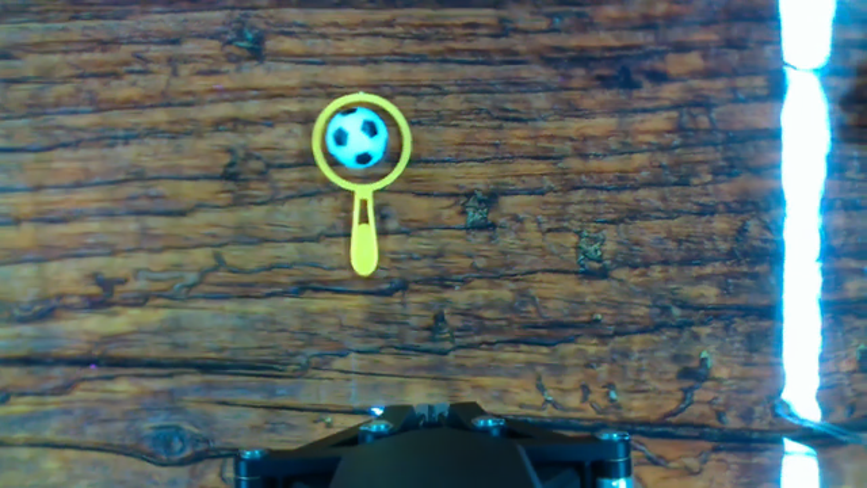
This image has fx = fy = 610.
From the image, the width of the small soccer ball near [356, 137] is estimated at 3.5 cm.
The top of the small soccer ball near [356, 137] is 3.4 cm above the work surface.
